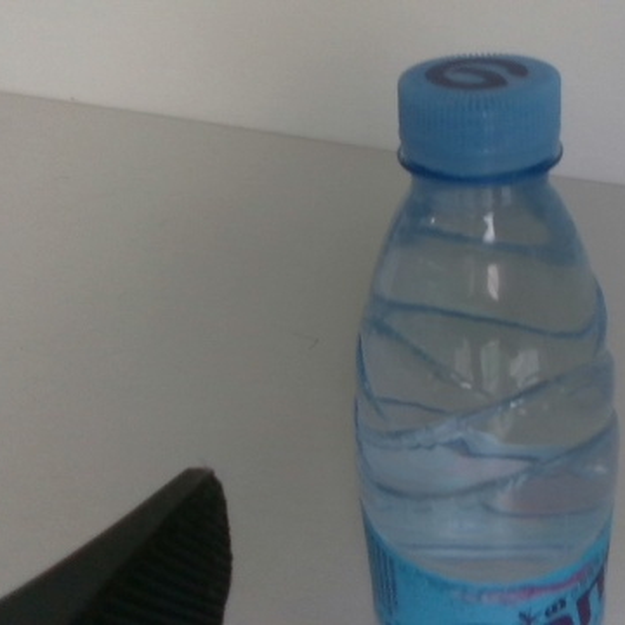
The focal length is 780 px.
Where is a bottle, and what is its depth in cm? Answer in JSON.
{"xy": [447, 552], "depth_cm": 17.4}
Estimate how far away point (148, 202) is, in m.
0.51
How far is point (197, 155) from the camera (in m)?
0.57
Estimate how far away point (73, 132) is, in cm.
61.8
